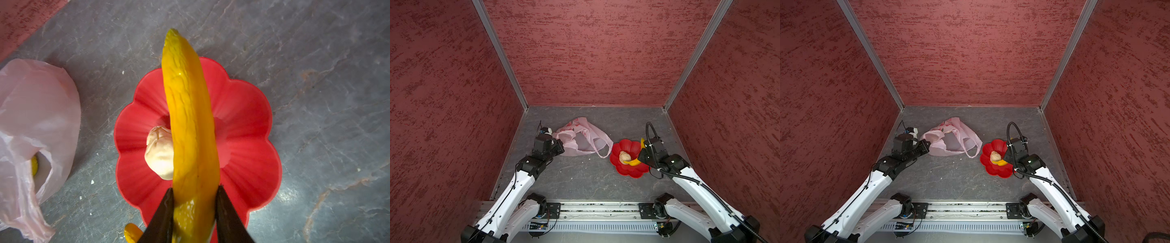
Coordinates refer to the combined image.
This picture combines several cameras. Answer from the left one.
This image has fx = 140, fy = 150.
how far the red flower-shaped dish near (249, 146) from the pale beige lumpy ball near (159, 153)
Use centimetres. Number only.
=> 12.8
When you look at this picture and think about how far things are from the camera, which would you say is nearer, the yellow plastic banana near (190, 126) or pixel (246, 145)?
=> yellow plastic banana near (190, 126)
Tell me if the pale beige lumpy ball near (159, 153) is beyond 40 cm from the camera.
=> No.
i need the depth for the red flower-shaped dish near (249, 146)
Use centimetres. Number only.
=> 19.6
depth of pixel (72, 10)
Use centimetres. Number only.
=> 38.3
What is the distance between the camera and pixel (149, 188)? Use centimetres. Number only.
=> 23.3
